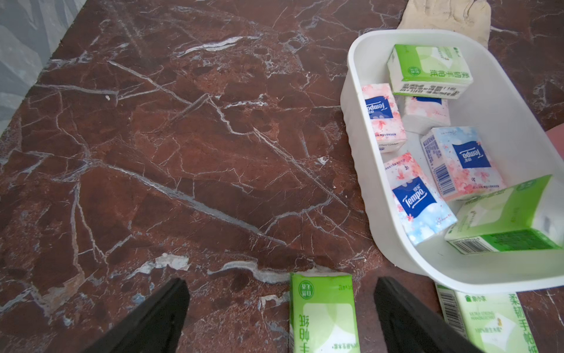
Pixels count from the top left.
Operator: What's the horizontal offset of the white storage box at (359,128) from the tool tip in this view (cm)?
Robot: right: 7.6
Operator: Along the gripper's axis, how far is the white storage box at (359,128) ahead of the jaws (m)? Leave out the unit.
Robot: 0.125
